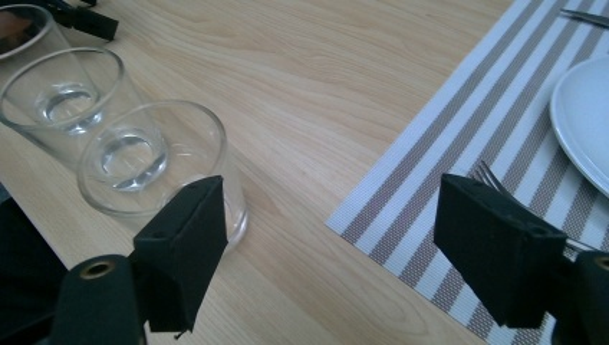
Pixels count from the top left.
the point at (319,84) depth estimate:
0.30 metres
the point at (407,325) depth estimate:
0.18 metres
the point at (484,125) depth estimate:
0.26 metres
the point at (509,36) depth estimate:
0.33 metres
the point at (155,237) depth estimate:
0.06 metres
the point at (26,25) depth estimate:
0.28 metres
